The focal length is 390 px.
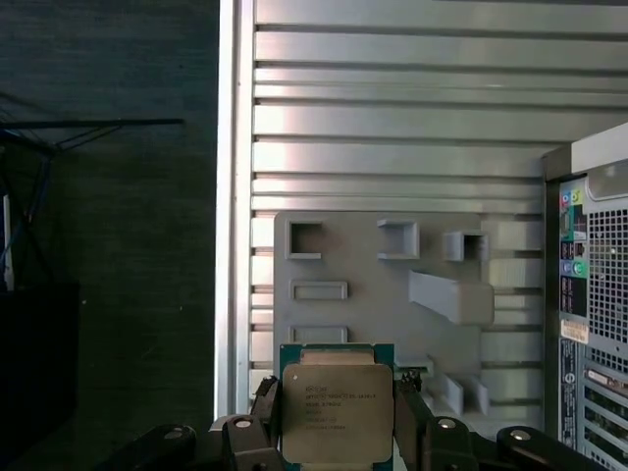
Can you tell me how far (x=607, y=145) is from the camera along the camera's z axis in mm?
316

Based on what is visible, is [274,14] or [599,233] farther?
[274,14]

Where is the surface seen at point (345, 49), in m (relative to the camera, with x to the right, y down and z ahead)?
(0.035, -0.204, 0.413)

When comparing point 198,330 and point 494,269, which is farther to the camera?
point 198,330

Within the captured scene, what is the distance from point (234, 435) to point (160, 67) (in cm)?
138.4

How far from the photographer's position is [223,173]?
40.6 centimetres

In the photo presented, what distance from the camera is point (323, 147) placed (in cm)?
41.2

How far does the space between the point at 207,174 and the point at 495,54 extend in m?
0.983

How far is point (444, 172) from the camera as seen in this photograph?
16.32 inches

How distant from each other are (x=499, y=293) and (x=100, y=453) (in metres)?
1.347

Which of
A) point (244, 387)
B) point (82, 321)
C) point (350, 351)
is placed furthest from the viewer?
point (82, 321)

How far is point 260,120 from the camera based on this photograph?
0.411m

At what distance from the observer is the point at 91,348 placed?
1.223 m

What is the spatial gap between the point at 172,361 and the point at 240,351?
0.937 m

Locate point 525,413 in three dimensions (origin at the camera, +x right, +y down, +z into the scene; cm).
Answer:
(23.0, 18.7, 41.5)

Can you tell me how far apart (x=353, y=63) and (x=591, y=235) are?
0.288 metres

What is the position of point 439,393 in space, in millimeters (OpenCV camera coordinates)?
(131, 159, 400)

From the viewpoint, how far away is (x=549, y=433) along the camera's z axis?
40.1cm

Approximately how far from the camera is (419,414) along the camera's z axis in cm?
12.4

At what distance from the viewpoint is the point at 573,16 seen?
418mm

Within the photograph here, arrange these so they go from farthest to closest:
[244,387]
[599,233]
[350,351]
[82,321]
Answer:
[82,321], [244,387], [599,233], [350,351]

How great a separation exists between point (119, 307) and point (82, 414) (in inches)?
14.19
